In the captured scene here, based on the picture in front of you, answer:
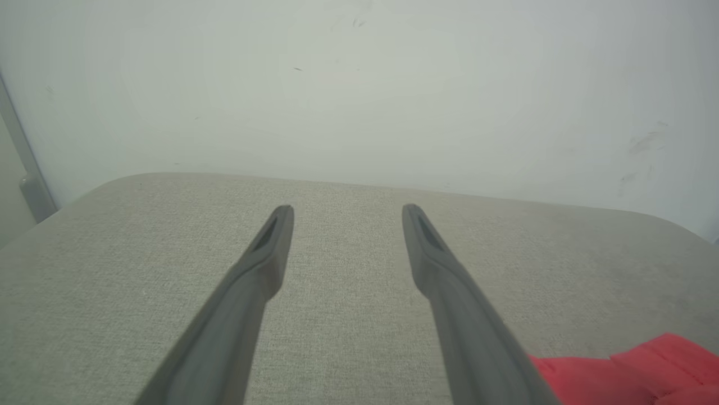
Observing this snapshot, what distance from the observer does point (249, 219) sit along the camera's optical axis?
1.159 ft

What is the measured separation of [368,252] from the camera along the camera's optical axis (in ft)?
1.047

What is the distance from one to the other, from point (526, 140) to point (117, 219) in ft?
2.517

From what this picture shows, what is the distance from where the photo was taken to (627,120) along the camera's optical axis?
62.0 centimetres

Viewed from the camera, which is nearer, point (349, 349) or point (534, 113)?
point (349, 349)

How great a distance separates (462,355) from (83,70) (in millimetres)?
790

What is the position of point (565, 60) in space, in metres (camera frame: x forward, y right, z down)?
(0.556, 0.429, -0.269)

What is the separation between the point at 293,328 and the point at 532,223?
0.386 metres

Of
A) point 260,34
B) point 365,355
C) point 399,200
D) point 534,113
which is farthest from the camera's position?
point 534,113

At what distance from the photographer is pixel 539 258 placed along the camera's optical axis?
1.132ft

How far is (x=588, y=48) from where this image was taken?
547mm

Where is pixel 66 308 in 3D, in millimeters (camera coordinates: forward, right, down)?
(219, -247, 100)

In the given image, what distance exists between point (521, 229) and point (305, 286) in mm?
323

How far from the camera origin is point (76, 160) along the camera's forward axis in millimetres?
618

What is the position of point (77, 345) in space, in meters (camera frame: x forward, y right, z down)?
(0.195, -0.212, 0.118)

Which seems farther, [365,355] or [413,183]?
[413,183]

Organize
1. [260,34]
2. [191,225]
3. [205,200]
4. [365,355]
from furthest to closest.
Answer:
[260,34] > [205,200] > [191,225] > [365,355]

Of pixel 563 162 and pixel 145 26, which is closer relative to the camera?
pixel 145 26

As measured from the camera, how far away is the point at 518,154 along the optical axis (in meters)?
0.651

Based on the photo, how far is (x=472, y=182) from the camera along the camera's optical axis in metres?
0.679

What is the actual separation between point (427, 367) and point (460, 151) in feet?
1.700

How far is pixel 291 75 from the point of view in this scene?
0.549 metres

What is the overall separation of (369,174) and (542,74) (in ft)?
1.383
